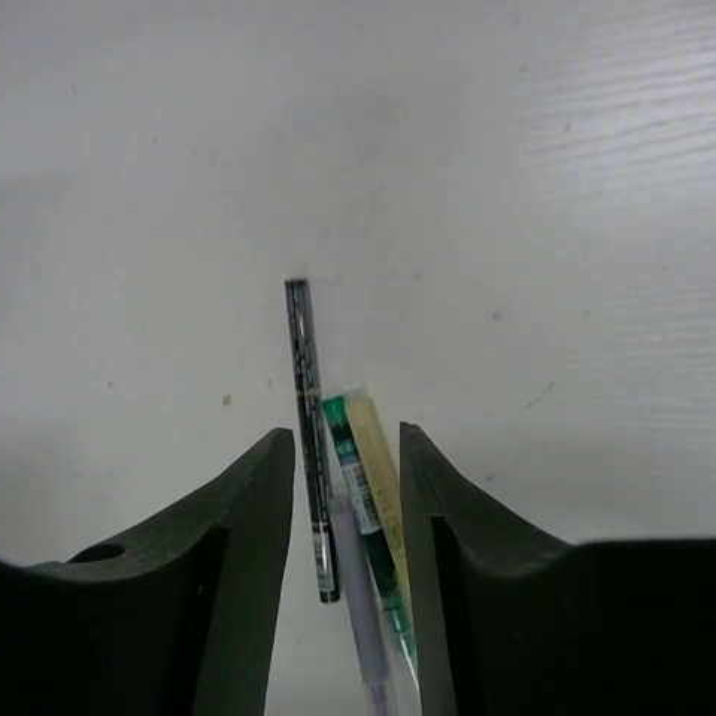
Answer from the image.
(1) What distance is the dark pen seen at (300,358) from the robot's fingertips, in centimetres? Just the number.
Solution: 11.0
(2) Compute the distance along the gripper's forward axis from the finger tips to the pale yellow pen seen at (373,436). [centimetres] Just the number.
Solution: 5.2
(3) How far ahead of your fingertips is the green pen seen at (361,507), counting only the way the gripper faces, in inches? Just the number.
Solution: 1.2
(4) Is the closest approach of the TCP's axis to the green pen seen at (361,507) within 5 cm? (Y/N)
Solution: N
